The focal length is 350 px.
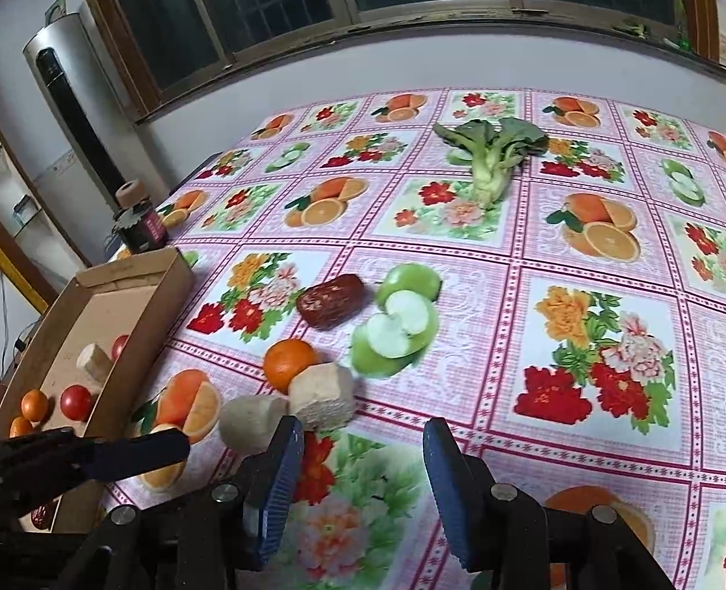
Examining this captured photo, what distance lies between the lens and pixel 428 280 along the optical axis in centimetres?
22.7

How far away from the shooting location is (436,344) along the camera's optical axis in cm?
19.3

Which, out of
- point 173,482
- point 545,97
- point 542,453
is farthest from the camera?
point 545,97

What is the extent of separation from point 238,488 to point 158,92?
2.256 metres

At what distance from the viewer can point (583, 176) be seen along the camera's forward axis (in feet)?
0.909

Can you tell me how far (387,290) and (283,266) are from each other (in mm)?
95

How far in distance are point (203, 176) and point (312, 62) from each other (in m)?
0.979

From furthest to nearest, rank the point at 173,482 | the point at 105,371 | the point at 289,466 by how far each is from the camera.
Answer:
the point at 105,371 → the point at 173,482 → the point at 289,466

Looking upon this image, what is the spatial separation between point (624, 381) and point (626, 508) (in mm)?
68

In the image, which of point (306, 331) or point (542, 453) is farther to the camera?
point (306, 331)

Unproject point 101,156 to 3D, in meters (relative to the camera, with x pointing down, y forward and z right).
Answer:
(-0.766, 1.361, -1.338)

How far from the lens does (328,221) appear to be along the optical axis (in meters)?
0.307

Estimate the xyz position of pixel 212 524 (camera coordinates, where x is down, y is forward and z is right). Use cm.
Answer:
(4.8, 5.9, -3.3)

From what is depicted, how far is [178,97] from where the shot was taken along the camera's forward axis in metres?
1.477

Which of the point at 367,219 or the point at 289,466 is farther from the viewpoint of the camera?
the point at 367,219

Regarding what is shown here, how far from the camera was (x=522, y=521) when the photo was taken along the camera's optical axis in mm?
61

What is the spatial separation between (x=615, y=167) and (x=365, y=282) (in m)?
0.290

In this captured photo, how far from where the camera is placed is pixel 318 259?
274 millimetres

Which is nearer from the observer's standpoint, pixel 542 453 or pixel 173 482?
pixel 542 453

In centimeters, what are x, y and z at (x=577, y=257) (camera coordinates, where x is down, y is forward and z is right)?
(-3.0, 21.0, 14.7)

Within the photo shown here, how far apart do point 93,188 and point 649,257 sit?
245.2 centimetres

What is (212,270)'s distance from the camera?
1.017 feet

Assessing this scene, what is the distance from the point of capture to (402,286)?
0.229 meters
